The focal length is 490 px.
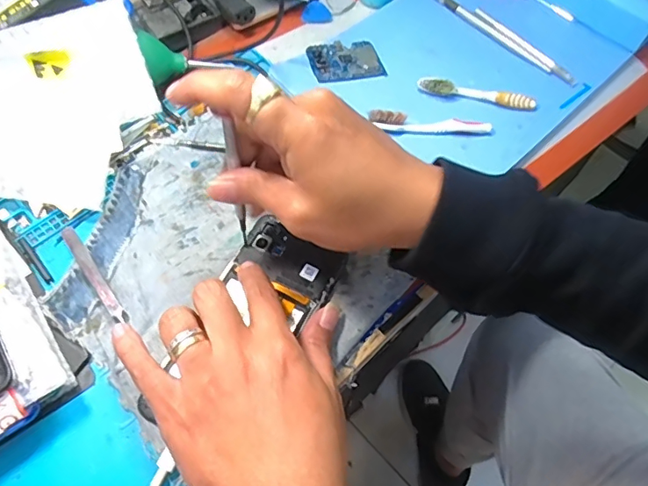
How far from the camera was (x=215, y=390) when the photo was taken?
25.3cm

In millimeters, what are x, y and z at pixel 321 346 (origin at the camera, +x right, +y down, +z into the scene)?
(-1, 64, 308)

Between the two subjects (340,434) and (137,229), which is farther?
(137,229)

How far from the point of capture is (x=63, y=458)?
0.287 meters

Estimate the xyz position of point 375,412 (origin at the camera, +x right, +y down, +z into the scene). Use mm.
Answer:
(115, 379, 1099)

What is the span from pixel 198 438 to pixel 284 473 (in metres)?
0.048

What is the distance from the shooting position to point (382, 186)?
10.09 inches

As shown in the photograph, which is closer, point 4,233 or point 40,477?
point 40,477

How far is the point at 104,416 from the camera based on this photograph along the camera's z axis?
29.7cm

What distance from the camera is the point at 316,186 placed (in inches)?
9.98

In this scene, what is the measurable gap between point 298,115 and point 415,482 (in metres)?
0.991

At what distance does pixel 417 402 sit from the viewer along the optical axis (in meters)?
1.034

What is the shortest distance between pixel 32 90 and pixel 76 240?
0.117 meters

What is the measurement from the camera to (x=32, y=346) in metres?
0.287

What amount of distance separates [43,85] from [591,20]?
50.8 centimetres

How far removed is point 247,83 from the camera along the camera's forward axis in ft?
0.785

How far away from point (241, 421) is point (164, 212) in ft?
0.605

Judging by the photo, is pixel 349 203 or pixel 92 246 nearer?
pixel 349 203

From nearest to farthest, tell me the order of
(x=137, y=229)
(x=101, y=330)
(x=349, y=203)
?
(x=349, y=203), (x=101, y=330), (x=137, y=229)

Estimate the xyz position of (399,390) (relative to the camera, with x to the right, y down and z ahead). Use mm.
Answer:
(170, 334, 1114)

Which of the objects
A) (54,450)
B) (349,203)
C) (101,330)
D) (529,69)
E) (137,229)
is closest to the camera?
(349,203)

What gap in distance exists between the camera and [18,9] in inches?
15.13

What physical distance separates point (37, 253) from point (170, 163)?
116mm
